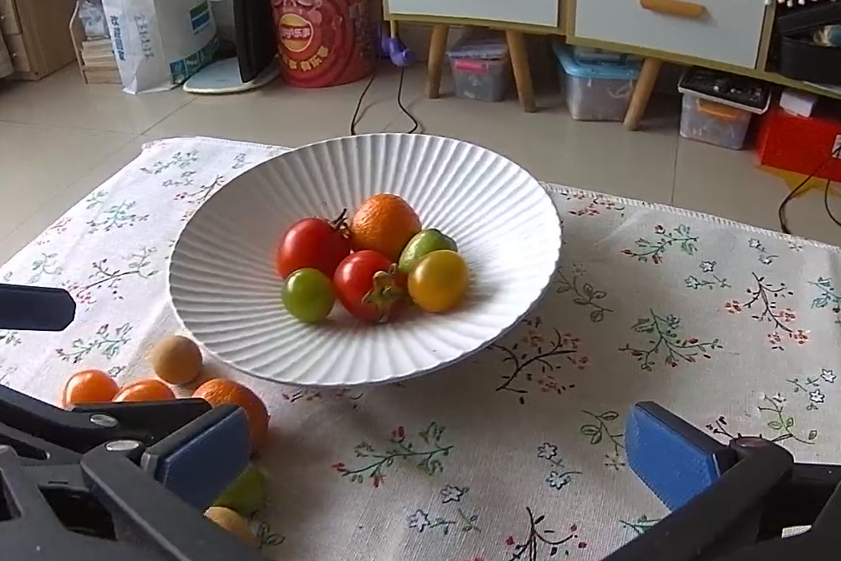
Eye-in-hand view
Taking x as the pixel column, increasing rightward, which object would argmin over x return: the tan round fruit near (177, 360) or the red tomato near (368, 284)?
The tan round fruit
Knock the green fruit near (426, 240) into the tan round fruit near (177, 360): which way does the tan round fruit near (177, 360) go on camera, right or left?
Left
